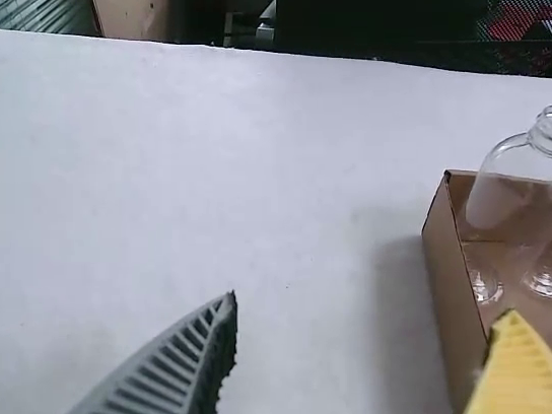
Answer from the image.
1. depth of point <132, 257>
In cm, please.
28.7
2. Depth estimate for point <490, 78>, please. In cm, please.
45.8
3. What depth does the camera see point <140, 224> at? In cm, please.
30.4
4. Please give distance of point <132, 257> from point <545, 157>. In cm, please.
23.0
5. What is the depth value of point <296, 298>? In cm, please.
27.7
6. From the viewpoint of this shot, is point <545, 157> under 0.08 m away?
Nope.
